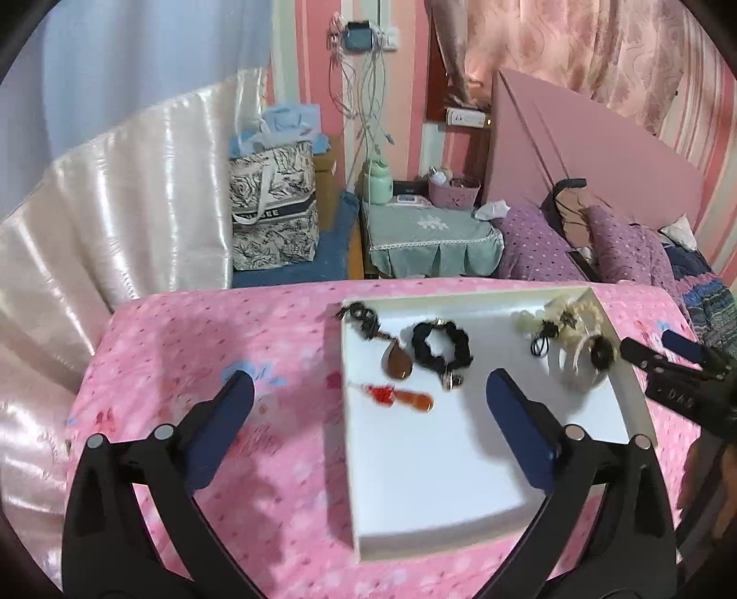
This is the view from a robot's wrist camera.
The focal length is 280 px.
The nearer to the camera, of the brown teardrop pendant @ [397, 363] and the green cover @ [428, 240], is the brown teardrop pendant.
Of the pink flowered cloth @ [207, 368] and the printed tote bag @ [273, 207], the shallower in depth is the pink flowered cloth.
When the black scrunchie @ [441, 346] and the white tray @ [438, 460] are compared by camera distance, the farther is the black scrunchie.
